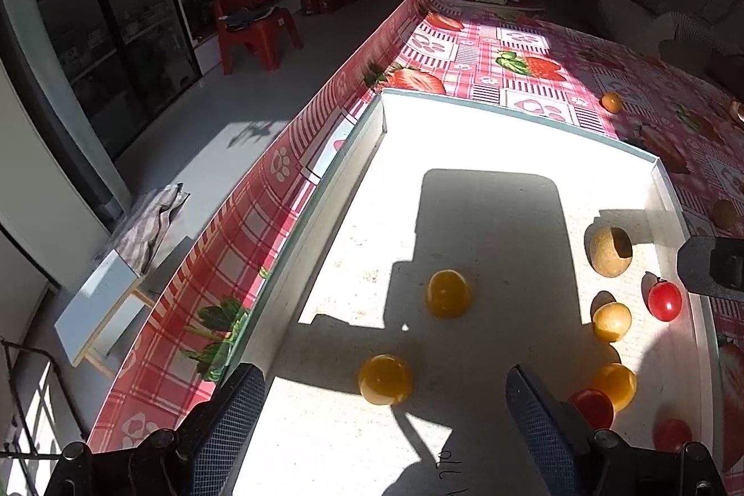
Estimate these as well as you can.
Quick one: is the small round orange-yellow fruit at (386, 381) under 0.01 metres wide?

No.

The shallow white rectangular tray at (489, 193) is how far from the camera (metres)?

About 0.200 metres from the camera.

